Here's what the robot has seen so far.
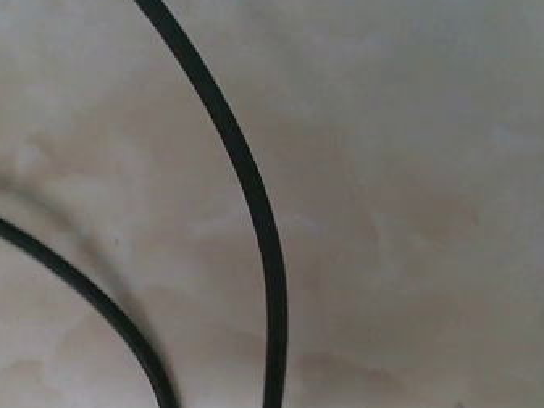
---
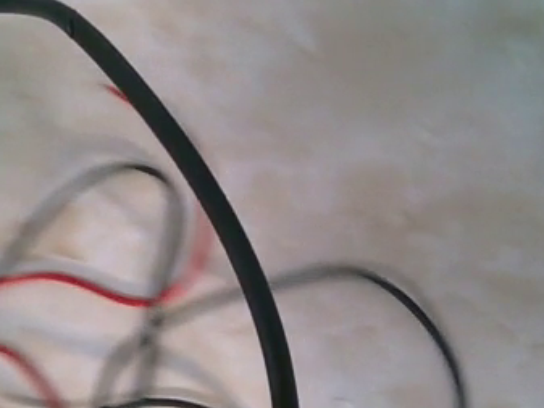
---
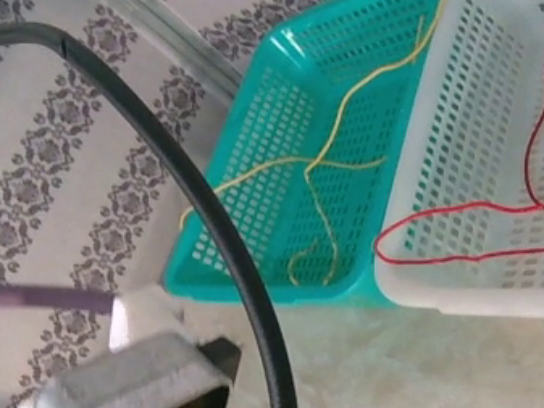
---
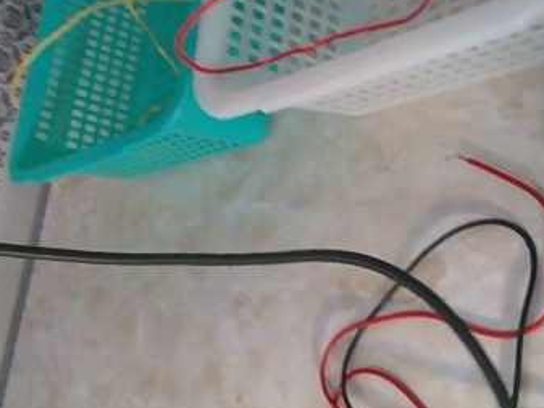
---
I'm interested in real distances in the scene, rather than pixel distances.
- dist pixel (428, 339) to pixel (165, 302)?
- 10 inches
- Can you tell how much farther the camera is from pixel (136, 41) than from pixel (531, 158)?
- 13 inches
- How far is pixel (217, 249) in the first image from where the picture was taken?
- 4 inches
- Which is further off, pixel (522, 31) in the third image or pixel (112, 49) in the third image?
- pixel (112, 49) in the third image
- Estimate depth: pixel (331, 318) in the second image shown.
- 9 inches
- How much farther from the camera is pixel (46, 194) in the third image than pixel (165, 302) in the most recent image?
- 11 inches
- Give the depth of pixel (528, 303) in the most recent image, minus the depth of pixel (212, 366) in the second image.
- 2 inches
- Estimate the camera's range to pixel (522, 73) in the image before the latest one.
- 23 inches
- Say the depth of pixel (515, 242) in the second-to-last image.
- 20 inches
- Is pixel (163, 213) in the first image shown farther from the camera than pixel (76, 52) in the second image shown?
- no
